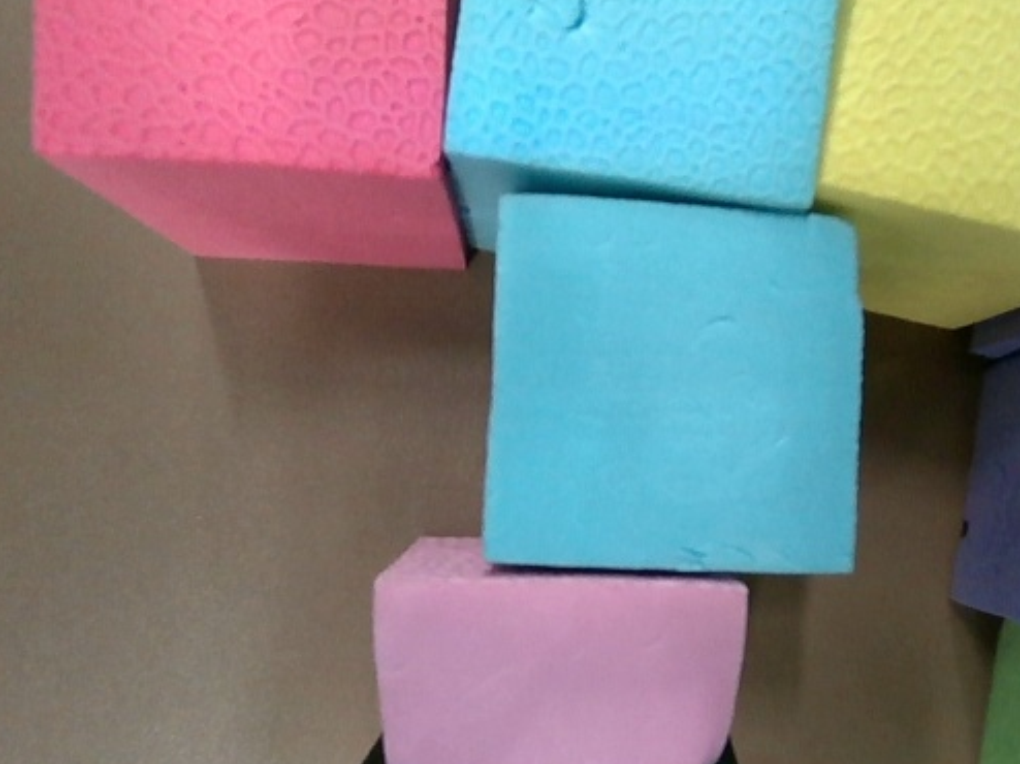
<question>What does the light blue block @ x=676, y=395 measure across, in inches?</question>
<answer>2.3 inches</answer>
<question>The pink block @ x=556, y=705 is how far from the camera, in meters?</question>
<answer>0.127 meters</answer>
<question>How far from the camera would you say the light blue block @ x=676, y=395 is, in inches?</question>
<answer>5.0 inches</answer>
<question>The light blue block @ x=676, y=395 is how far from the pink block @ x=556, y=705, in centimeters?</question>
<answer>5.3 centimeters</answer>
